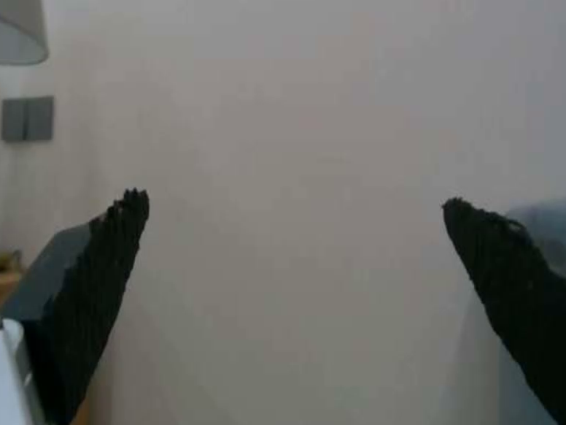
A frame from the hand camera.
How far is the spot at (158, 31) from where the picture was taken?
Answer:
That's 85.5 centimetres.
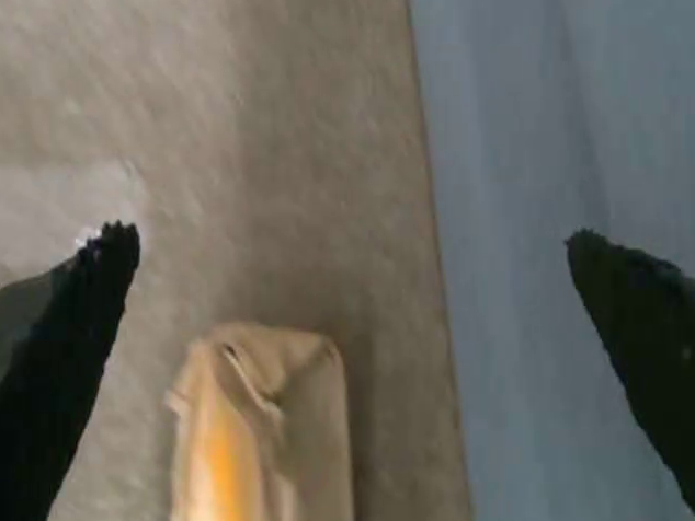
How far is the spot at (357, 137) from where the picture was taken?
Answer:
That's 34.9 centimetres.
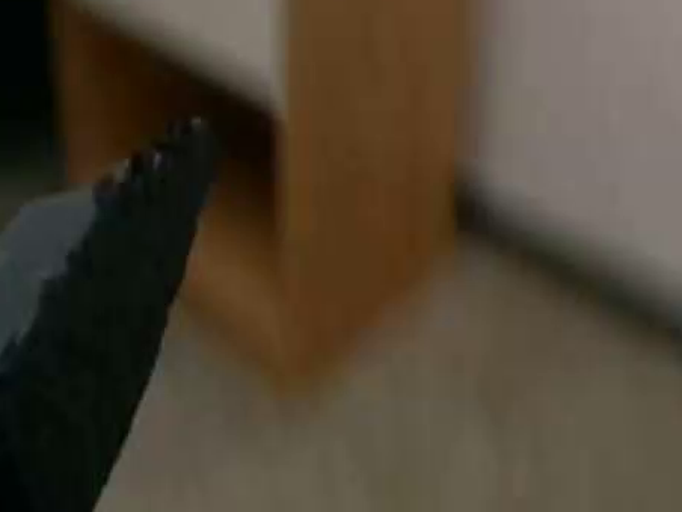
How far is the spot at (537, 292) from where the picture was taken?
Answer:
That's 99.8 centimetres.
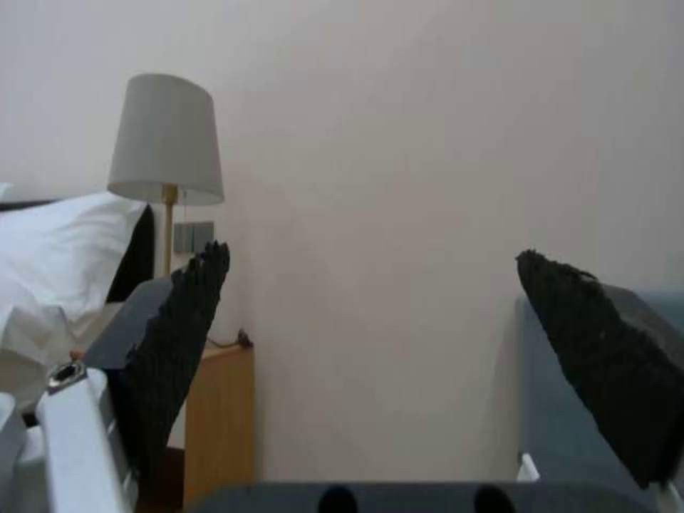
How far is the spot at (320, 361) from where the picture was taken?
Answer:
That's 118.1 centimetres.
